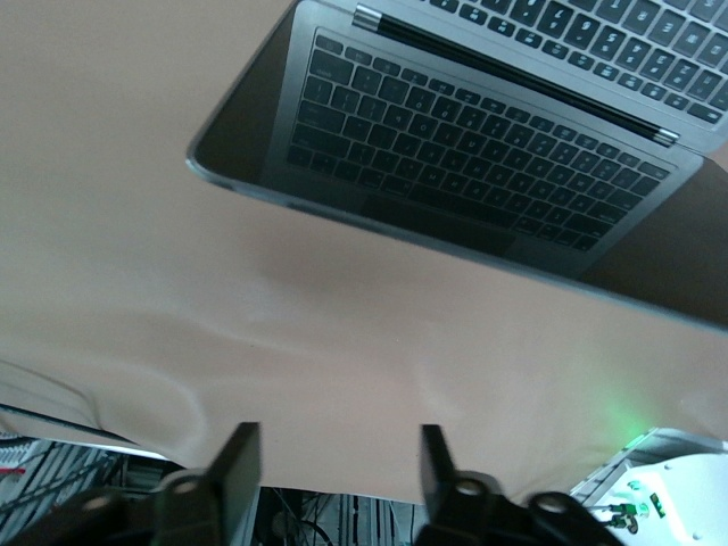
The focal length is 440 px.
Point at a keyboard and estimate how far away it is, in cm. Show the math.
Pixel: (393, 130)
Endpoints: (301, 96), (626, 215)
Apparent span = sqrt((626 - 301)^2 + (215 - 96)^2) = 346 px
True span ≈ 25.6 cm
Depth = focal length * true span / apparent span = 440 * 25.6 / 346 = 32.6 cm
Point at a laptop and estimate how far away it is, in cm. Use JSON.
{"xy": [506, 133], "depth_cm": 29.9}
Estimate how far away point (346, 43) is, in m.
0.264
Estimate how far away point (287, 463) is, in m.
0.550
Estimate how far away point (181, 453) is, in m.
0.529
